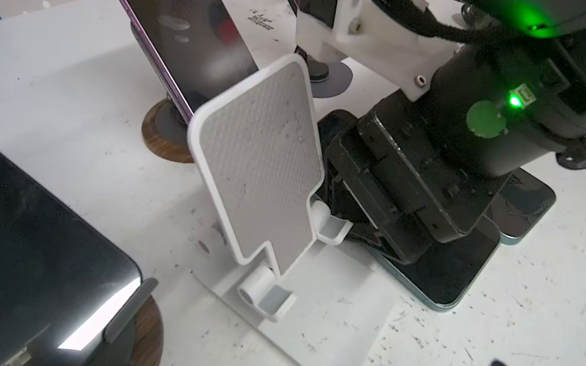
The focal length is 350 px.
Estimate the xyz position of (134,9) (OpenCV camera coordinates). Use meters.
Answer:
(-0.104, -0.107, 0.234)

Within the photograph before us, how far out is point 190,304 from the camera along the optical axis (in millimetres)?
203

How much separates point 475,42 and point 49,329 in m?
0.18

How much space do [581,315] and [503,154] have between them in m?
0.13

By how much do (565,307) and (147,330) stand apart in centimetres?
23.9

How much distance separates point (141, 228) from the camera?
0.24m

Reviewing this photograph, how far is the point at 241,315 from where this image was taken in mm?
197

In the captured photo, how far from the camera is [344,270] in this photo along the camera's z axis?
0.21 meters

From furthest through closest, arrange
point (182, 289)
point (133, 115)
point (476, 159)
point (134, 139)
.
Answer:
point (133, 115)
point (134, 139)
point (182, 289)
point (476, 159)

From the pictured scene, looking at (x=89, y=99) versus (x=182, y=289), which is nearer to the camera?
(x=182, y=289)

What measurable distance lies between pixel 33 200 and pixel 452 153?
17.3 centimetres

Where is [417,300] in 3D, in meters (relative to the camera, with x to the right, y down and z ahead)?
(0.074, 0.065, 0.205)

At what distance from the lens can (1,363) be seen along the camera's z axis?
118 millimetres

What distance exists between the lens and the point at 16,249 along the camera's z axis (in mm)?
130

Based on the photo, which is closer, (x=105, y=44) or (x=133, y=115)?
(x=133, y=115)

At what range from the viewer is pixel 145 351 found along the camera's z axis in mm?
179

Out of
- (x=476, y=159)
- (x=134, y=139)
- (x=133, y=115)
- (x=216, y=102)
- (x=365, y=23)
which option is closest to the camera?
(x=216, y=102)

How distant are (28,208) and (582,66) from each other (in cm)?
19.7

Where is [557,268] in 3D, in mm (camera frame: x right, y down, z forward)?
(172, 52, 220)

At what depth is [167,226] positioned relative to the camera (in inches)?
9.43

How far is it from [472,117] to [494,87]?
14 millimetres

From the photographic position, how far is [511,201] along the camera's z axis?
0.25 metres

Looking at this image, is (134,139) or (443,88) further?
(134,139)
